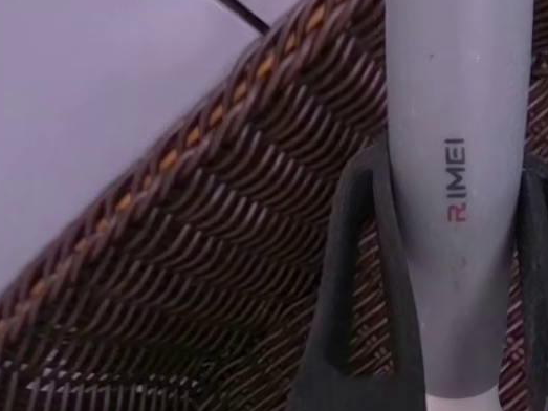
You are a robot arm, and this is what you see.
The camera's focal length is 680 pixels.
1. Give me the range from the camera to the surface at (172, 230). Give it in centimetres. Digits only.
22.6
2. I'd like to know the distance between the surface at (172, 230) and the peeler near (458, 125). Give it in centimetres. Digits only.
13.5
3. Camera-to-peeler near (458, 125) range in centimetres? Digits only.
10.8
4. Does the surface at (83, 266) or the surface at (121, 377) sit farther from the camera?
surface at (121, 377)
